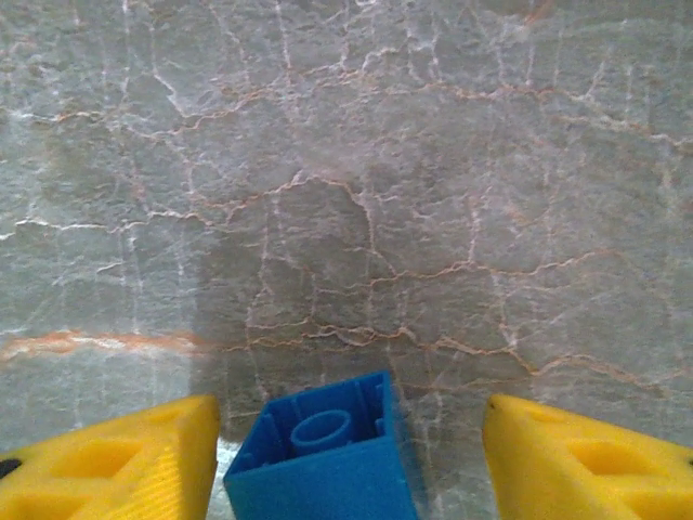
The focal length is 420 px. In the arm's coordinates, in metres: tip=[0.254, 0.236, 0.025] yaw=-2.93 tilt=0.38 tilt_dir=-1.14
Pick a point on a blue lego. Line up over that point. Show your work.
Blue lego: pixel (319, 460)
Spot straight below the gripper: (352, 415)
Error right in the picture ≈ -0.004 m
Error up in the picture ≈ 0.002 m
Picture right, in the arm's axes = (cos(yaw), sin(yaw)) = (cos(-2.93), sin(-2.93)) = (-0.978, -0.210)
Picture up, in the arm's axes = (-sin(yaw), cos(yaw)) = (0.210, -0.978)
Move = error right × picture right + error up × picture up = -0.004 × (-0.978, -0.210) + 0.002 × (0.210, -0.978) = (0.004, -0.001) m
New position = tip + move = (0.254, 0.236) + (0.004, -0.001) = (0.258, 0.235) m
Length of the move = √(0.004² + (-0.001)²) = 0.004 m
Lined up before moving (within 0.02 m)? 0.004 < 0.02, so yes
